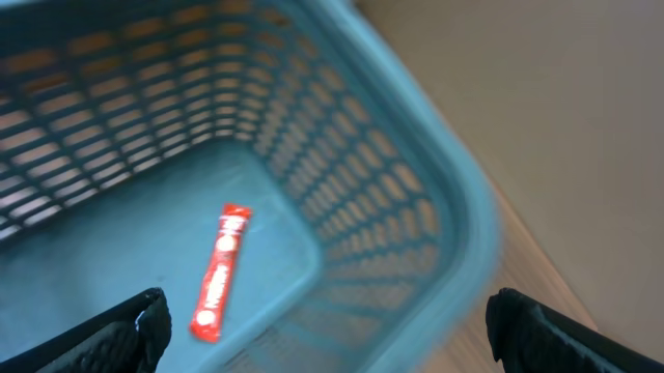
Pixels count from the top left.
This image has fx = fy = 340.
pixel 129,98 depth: 292mm
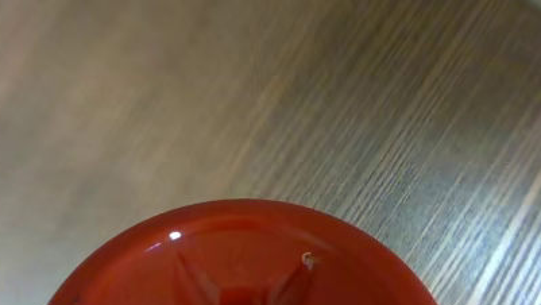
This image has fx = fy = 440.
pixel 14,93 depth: 189mm
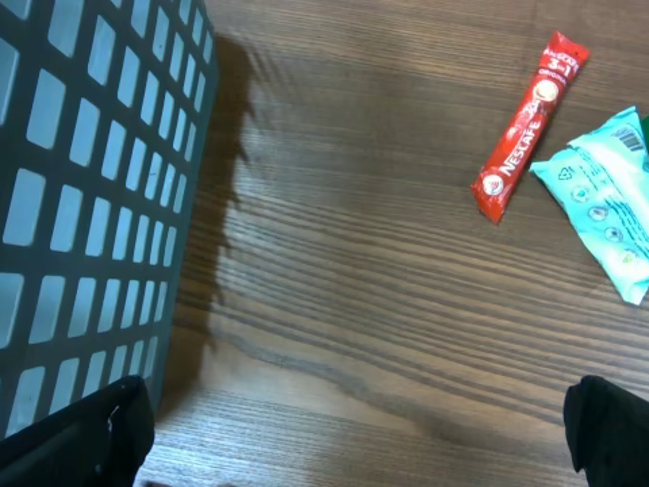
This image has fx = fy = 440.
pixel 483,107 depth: 335mm
